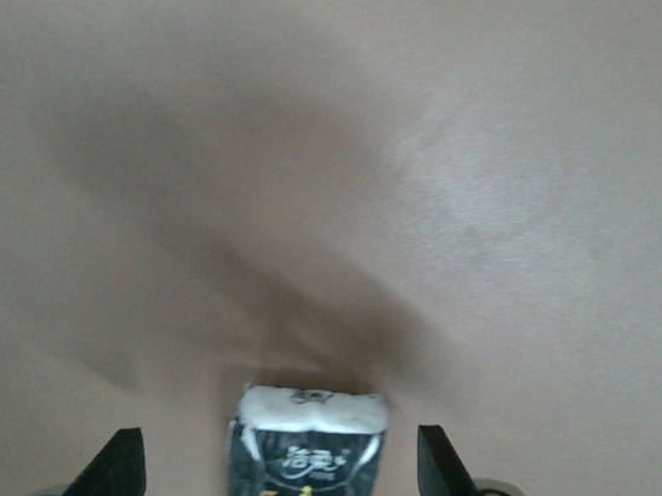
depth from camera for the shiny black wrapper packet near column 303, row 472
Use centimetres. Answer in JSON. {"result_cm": 15.6}
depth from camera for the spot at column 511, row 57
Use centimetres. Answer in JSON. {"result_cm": 15.0}
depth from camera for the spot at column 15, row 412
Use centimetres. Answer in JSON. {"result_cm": 18.1}
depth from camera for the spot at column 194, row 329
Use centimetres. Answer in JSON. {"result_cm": 17.2}
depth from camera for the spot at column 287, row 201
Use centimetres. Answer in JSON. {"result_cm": 16.2}
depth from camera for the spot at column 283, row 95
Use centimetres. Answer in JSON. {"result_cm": 15.4}
